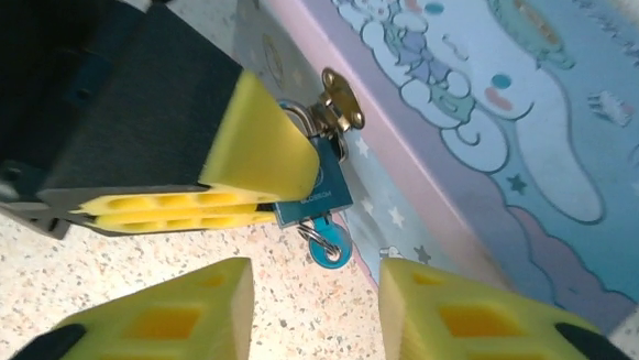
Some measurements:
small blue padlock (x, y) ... (331, 187)
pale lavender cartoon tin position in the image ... (473, 69)
